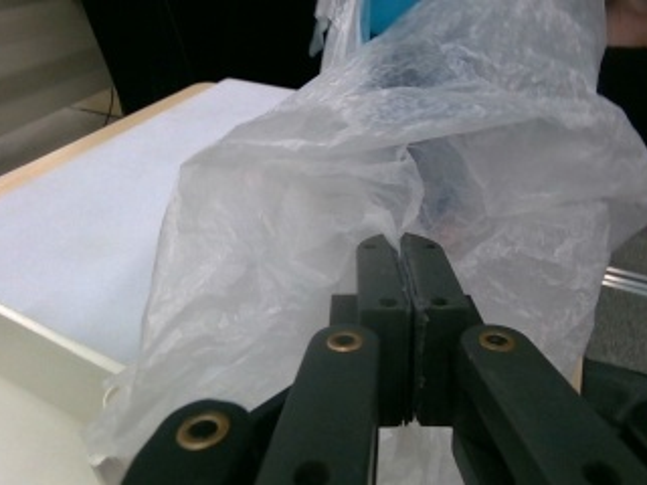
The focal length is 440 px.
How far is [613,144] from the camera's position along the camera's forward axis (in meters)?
0.15

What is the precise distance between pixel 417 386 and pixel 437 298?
0.02 m

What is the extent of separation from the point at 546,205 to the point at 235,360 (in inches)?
4.44

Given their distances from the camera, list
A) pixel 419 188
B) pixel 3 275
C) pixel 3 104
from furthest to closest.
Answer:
1. pixel 3 104
2. pixel 3 275
3. pixel 419 188

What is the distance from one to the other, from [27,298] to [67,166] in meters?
0.19

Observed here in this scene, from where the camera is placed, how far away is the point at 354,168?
135 millimetres

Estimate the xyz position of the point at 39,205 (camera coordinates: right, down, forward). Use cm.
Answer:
(-26.4, -3.5, 42.6)

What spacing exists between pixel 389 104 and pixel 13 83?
177.8 centimetres

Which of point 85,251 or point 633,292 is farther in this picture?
point 633,292

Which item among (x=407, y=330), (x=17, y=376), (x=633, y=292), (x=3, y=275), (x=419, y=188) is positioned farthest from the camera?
(x=633, y=292)

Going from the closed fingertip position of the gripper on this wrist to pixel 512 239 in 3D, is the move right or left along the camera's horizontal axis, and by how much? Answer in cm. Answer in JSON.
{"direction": "right", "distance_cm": 4.4}

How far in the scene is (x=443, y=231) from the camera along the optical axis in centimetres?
13.5

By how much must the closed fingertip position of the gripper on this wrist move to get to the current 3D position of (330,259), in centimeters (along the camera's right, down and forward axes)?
(-1.5, -0.3, 1.4)

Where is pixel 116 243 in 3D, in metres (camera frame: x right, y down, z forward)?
(-0.174, 0.001, 0.383)

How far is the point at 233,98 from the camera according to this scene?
622 mm

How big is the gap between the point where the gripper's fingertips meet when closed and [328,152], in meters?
0.05

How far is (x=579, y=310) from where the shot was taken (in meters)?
0.13

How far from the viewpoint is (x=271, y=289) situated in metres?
0.13

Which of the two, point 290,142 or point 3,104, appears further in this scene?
point 3,104

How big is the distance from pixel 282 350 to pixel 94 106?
237.2cm

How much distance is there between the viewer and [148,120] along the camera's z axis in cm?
56.6

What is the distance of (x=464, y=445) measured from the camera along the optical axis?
0.232ft

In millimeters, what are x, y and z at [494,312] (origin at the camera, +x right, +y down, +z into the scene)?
(51, 21, 129)

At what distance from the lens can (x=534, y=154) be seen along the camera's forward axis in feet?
0.48

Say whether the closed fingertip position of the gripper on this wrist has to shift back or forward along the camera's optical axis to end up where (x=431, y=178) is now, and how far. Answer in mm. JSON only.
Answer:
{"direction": "forward", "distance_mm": 27}

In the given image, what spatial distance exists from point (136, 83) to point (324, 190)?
1479mm

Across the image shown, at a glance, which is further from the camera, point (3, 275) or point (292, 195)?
point (3, 275)
